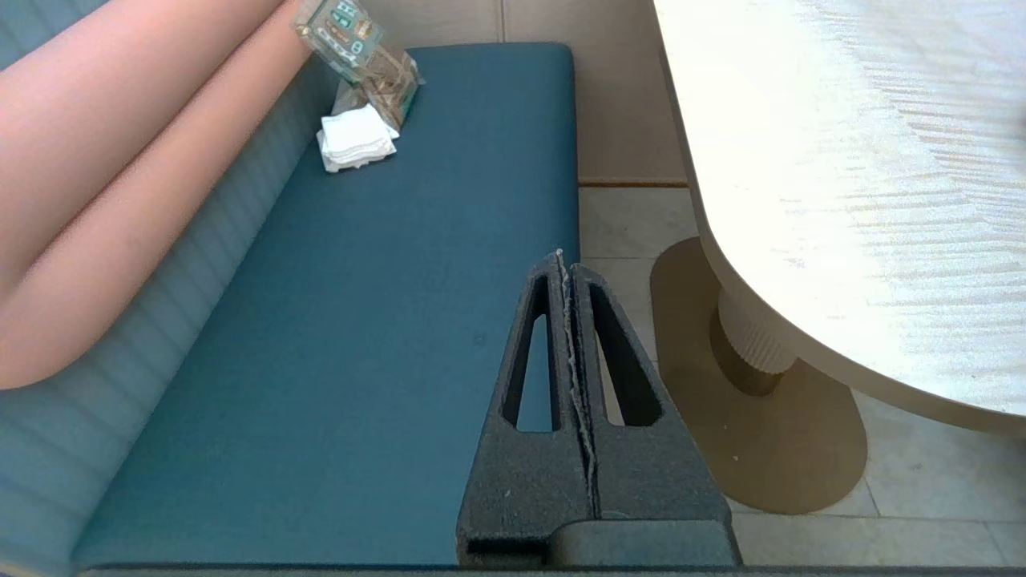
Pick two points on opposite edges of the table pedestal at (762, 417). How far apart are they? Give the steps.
Actual span ≈ 57.9 cm
Edge pixels: (653, 309), (843, 497)
Span in pixels = √((843 − 653)² + (497 − 309)²) = 267 px
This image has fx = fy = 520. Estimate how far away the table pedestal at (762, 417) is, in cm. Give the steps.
Distance = focal length × actual span / span in pixels = 520 × 57.9 / 267 = 112.8 cm
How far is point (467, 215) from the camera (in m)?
0.926
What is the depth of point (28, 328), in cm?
50.8
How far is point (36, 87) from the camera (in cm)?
53.5
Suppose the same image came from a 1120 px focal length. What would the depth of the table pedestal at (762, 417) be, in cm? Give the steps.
Distance = focal length × actual span / span in pixels = 1120 × 57.9 / 267 = 242.9 cm
